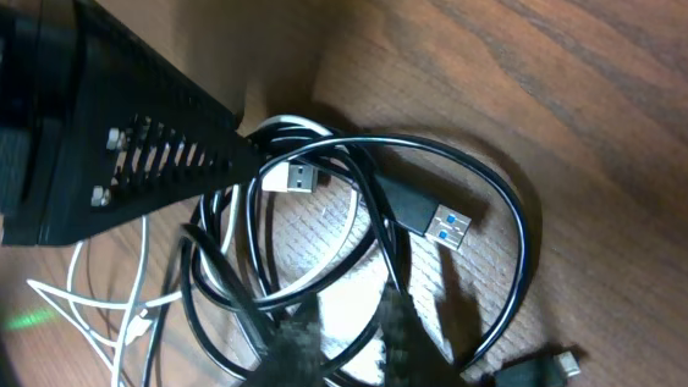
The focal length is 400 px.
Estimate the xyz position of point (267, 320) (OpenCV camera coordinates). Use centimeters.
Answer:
(-3.3, 5.5, 17.1)

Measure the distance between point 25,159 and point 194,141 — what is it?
5.1cm

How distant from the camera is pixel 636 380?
0.123 meters

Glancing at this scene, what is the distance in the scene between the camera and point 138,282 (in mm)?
235

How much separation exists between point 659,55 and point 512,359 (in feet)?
0.353

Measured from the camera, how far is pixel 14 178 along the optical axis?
100mm

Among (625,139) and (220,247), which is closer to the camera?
(625,139)

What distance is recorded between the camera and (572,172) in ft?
0.422

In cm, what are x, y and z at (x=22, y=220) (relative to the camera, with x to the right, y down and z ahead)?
(-9.3, 0.8, 11.3)

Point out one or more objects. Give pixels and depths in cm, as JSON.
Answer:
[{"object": "blue-tipped USB plug", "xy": [436, 220], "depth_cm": 14.0}, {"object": "small black plug", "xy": [534, 371], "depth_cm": 13.3}]

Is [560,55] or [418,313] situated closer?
[560,55]

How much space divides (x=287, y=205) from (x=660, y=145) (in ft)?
0.456

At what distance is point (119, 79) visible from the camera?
0.109 meters

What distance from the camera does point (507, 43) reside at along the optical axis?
0.446 feet

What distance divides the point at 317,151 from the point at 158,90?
0.062 m

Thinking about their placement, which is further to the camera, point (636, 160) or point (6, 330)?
point (6, 330)

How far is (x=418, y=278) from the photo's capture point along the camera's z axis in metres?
0.155

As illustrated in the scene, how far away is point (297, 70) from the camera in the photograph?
0.178 metres
